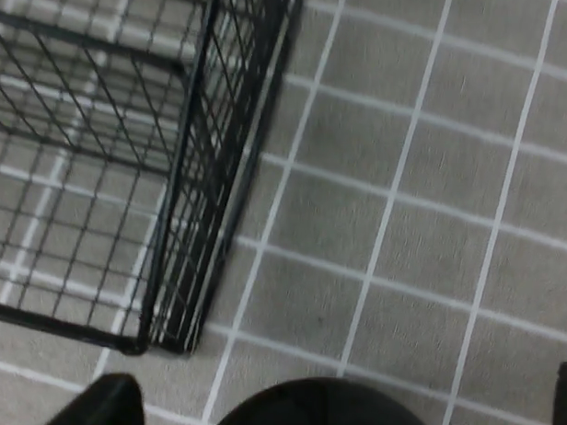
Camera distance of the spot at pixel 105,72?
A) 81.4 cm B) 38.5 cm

B

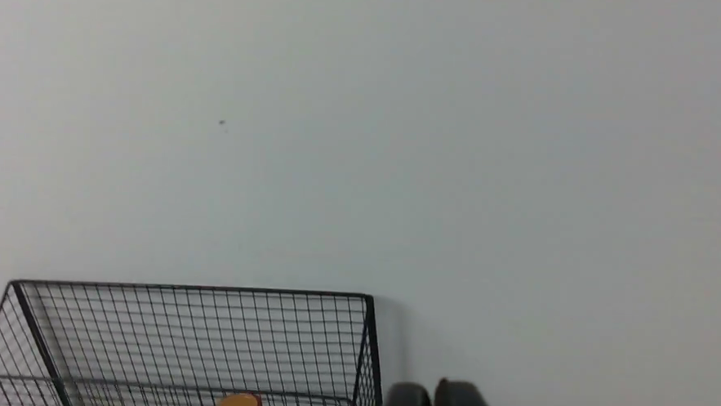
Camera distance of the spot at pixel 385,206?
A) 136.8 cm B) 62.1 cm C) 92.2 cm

B

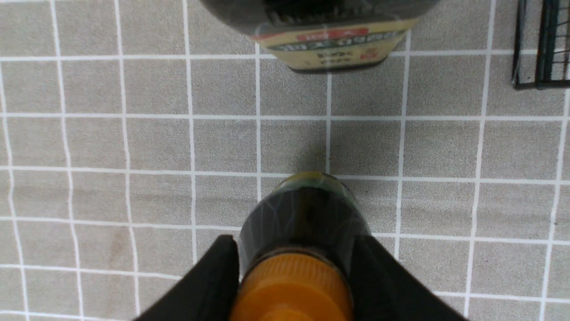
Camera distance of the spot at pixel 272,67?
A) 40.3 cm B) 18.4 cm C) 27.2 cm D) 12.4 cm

C

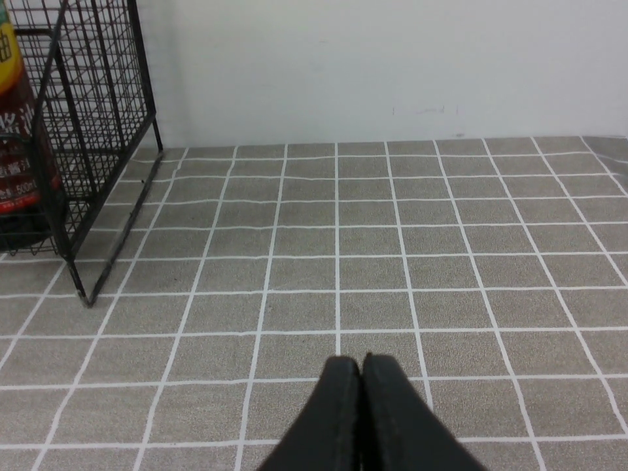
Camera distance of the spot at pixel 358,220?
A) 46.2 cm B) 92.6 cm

A

